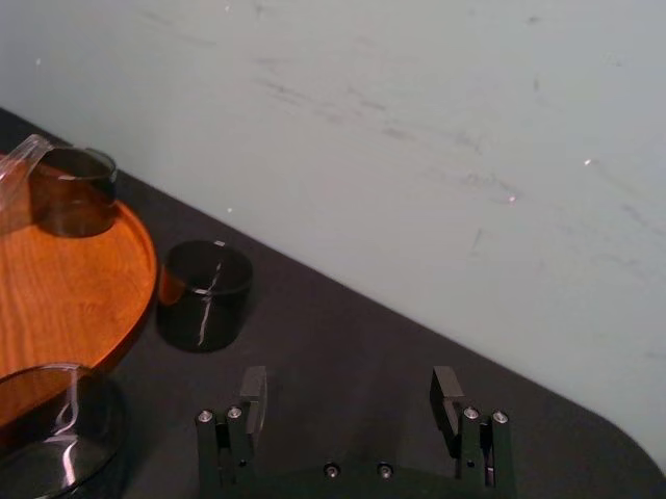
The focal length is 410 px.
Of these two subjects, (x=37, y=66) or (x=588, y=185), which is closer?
(x=588, y=185)

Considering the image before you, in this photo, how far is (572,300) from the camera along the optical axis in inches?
14.99

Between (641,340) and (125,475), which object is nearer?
(125,475)

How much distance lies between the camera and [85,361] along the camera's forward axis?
26.1 cm

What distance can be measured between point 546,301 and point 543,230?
0.072 meters

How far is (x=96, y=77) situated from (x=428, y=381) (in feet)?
1.629

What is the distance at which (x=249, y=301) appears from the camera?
1.217 ft

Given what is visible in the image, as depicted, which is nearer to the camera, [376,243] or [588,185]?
[588,185]

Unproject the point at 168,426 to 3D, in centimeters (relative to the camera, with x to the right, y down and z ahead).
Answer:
(-10.2, 10.4, 24.7)

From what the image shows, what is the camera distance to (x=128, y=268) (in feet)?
1.139

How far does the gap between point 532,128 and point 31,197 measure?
42.3 cm

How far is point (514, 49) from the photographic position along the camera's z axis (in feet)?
1.065

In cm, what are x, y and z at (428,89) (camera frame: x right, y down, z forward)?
(8.1, -14.6, 35.8)

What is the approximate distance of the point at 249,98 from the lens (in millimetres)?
418

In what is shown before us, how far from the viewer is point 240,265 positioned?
0.329m

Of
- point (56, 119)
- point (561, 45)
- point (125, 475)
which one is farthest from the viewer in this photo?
point (56, 119)

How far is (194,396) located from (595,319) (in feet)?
1.168

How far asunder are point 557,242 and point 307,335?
0.783 feet

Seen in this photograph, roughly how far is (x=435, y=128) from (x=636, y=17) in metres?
0.158

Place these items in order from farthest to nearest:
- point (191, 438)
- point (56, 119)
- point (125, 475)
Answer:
point (56, 119)
point (191, 438)
point (125, 475)

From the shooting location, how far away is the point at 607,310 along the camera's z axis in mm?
373

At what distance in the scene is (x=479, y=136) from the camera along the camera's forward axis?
35.7 cm

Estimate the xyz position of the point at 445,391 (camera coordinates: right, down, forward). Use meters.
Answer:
(0.043, 0.053, 0.161)
